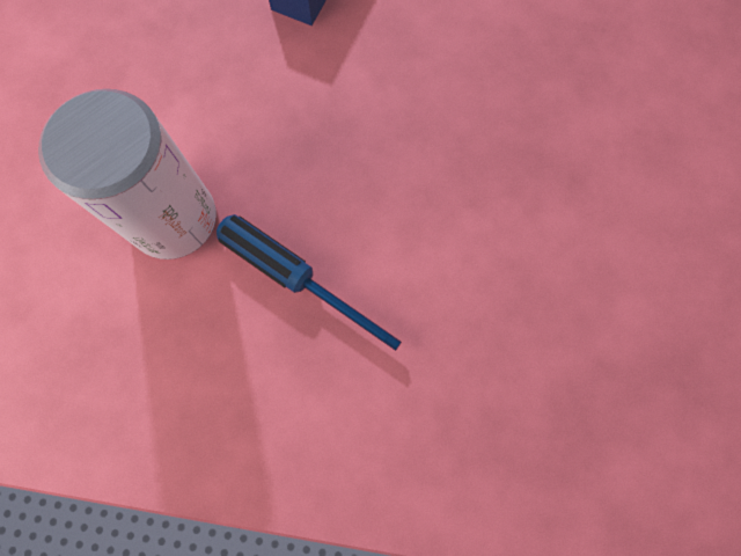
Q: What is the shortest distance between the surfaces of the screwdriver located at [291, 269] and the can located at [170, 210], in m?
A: 0.007
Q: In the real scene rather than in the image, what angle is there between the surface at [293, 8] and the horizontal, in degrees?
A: 90
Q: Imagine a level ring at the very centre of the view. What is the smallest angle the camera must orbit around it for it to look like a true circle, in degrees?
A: 14
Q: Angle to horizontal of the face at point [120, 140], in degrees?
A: 0
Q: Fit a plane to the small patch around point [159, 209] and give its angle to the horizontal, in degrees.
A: 90
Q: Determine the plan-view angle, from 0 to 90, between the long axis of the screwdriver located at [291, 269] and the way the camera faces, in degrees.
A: 55
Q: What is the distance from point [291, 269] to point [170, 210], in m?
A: 0.087
